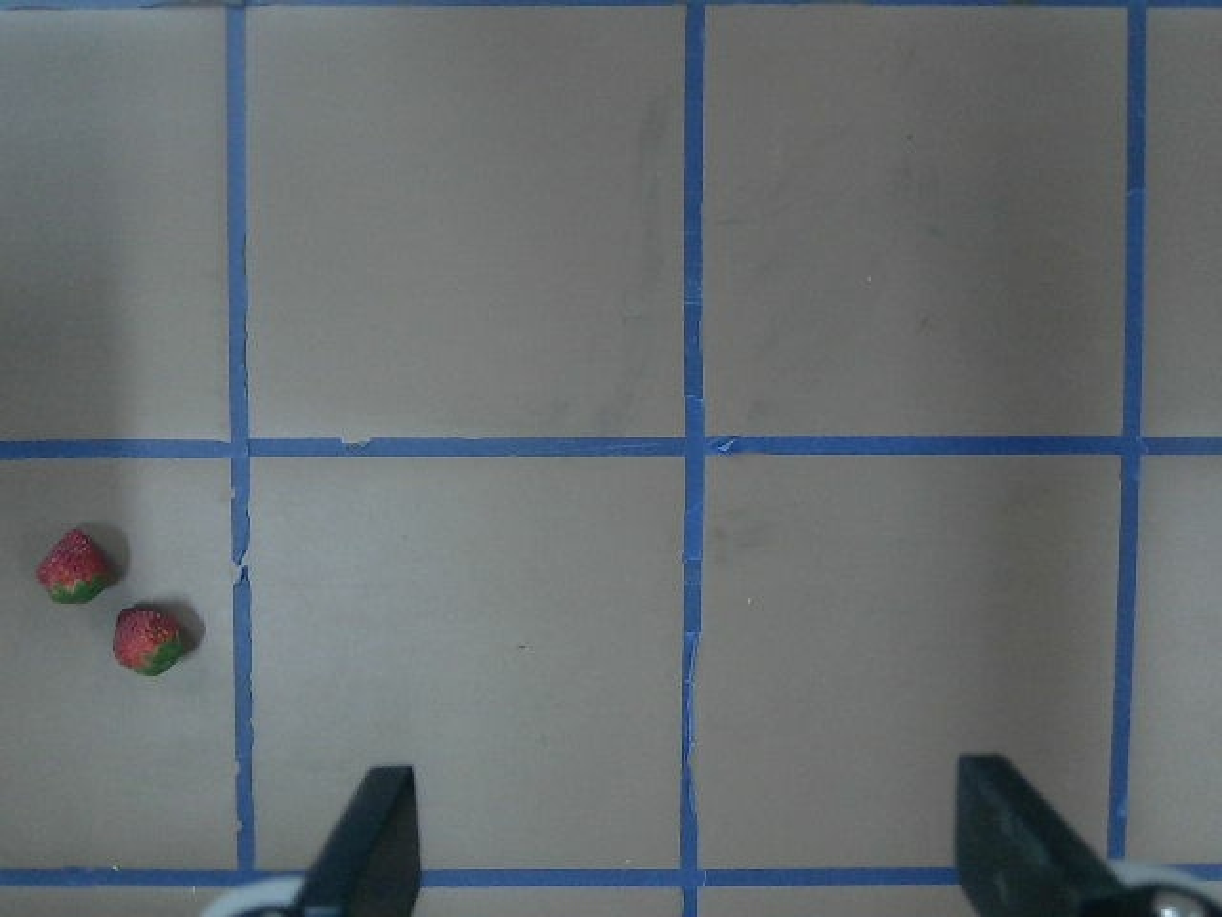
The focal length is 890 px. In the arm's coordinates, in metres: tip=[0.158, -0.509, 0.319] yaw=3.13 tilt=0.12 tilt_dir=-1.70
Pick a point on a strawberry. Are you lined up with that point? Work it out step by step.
Strawberry: pixel (73, 572)
Going straight down, the gripper lands at: (635, 578)
Offset right in the picture ≈ -0.286 m
Offset up in the picture ≈ 0.014 m
Picture right, in the arm's axes = (cos(yaw), sin(yaw)) = (cos(3.13), sin(3.13)) = (-1.000, 0.012)
Picture up, in the arm's axes = (-sin(yaw), cos(yaw)) = (-0.012, -1.000)
Move = offset right × picture right + offset up × picture up = -0.286 × (-1.000, 0.012) + 0.014 × (-0.012, -1.000) = (0.286, -0.017) m
New position = tip + move = (0.158, -0.509) + (0.286, -0.017) = (0.444, -0.526) m
Length of the move = √(0.286² + (-0.017)²) = 0.287 m
Lined up (within 0.02 m)? 0.287 ≥ 0.02, so no
